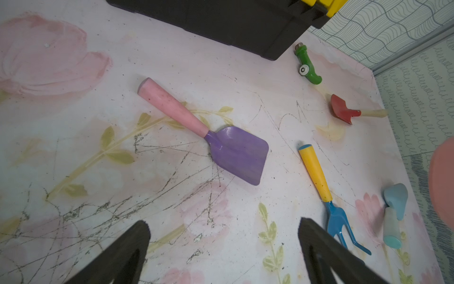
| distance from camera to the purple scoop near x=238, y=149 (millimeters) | 249 |
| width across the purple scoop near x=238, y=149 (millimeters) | 67 |
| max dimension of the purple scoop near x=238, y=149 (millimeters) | 100 |
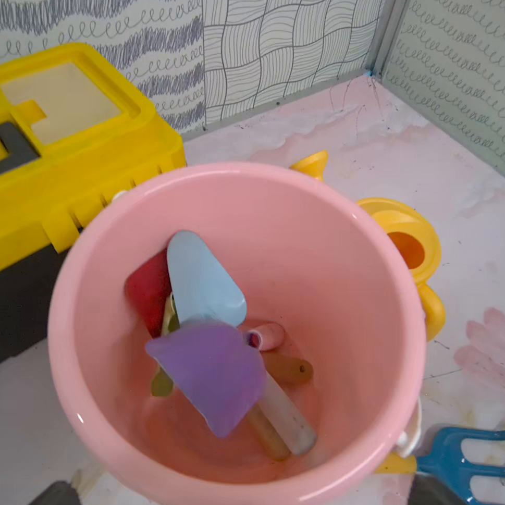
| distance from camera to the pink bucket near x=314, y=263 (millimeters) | 292 |
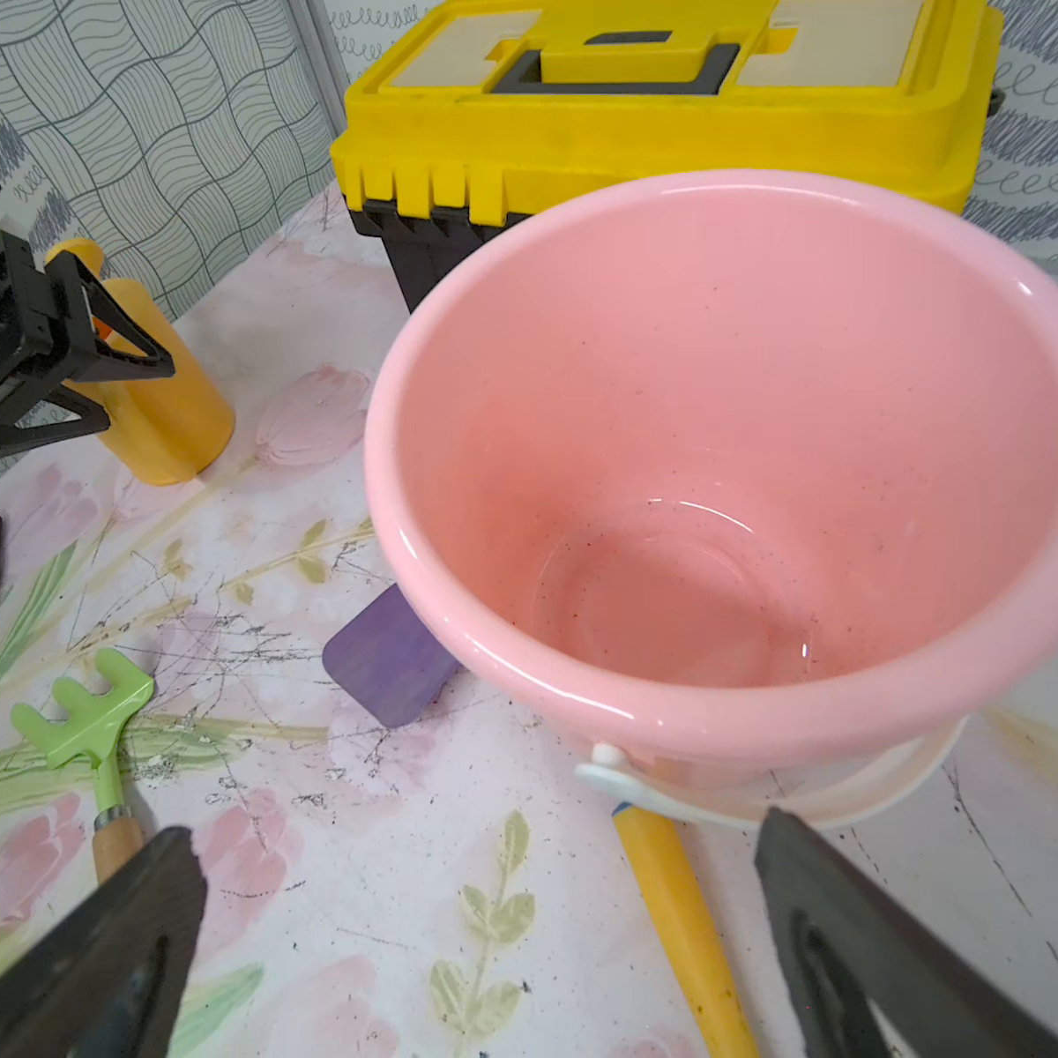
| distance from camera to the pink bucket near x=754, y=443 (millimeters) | 302 |
